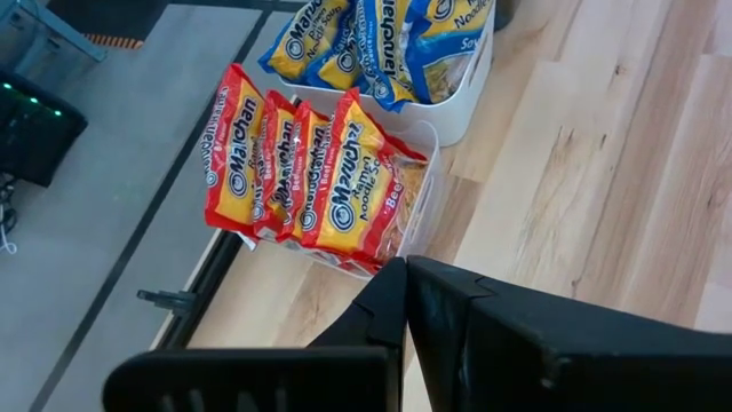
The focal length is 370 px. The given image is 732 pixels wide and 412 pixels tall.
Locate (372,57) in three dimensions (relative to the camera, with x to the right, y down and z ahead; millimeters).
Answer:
(2, -135, 327)

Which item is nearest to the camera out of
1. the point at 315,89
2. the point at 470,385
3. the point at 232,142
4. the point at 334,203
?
the point at 470,385

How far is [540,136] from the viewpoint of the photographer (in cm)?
35.2

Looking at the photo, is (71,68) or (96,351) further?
(71,68)

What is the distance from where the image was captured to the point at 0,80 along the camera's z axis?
1.792 metres

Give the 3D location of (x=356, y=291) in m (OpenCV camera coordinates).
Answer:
(-0.013, 0.079, 0.360)

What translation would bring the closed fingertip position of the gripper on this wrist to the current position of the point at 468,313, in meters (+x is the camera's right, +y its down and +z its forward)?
(0.007, -0.001, -0.045)

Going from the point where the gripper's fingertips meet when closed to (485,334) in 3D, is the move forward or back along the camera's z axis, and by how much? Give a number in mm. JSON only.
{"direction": "back", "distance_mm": 53}

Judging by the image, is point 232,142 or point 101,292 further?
point 101,292

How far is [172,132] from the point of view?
6.055 feet

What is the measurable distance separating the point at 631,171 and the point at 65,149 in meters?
2.654

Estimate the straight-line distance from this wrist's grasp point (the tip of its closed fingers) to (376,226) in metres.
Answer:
0.193

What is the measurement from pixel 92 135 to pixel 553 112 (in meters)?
2.485

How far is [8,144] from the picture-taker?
188.2 cm

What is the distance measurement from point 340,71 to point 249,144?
115 mm

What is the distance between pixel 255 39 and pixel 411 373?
196.3 centimetres

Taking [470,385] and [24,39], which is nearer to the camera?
[470,385]

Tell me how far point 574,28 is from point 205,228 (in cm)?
149.4

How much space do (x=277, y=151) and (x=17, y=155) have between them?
240.1cm

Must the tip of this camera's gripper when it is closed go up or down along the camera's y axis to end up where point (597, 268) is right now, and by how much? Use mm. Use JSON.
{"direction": "down", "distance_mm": 28}

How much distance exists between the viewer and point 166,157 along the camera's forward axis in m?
1.795

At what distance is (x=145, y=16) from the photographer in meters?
2.360

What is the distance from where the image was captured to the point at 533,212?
32.9cm

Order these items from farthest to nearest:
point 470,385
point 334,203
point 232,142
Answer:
1. point 232,142
2. point 334,203
3. point 470,385

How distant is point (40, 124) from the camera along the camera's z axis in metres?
1.962

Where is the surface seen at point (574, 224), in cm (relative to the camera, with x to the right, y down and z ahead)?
(17.4, 1.3, 31.2)

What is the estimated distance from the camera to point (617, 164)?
0.318 m
